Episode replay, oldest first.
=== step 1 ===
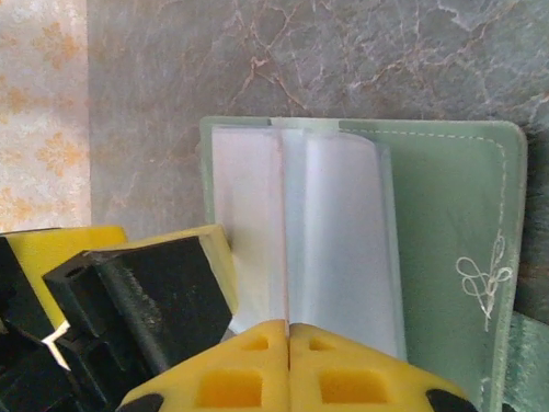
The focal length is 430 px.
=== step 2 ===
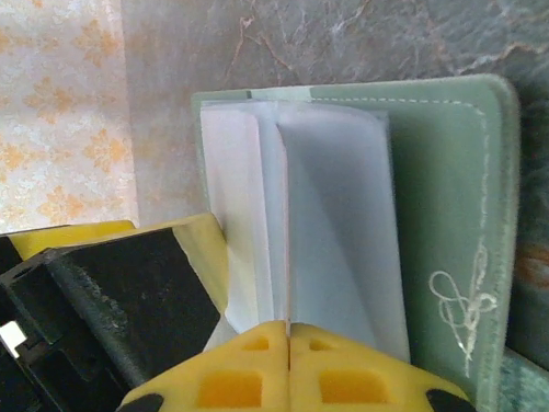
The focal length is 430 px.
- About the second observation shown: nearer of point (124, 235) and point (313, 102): Point (313, 102)
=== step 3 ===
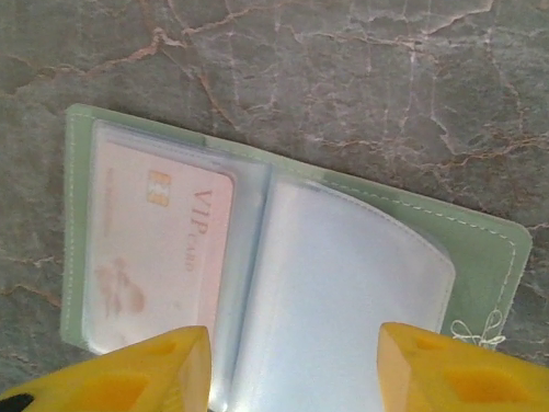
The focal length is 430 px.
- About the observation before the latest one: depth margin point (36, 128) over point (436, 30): 48.1 cm
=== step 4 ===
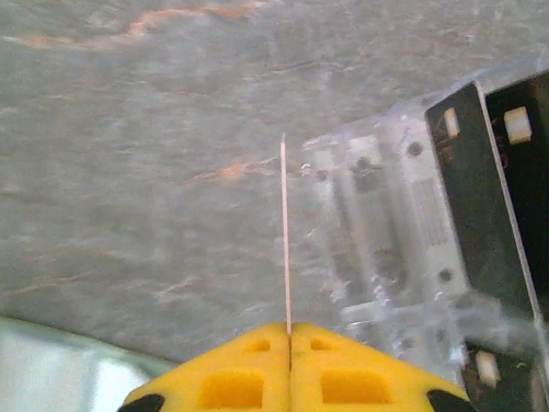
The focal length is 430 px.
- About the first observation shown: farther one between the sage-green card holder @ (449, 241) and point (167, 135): Point (167, 135)
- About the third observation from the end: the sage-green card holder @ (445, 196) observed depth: 7.1 cm
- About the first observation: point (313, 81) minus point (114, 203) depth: -30.4 cm
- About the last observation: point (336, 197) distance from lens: 25.3 cm
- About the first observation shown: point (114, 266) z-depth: 13.5 cm
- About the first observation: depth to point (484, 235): 9.4 cm
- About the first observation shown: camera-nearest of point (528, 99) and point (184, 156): Point (528, 99)
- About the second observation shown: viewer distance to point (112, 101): 57.9 cm
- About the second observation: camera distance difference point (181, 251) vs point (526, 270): 8.1 cm
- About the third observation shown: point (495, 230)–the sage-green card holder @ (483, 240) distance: 0.4 cm
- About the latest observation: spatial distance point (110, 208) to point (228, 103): 10.3 cm
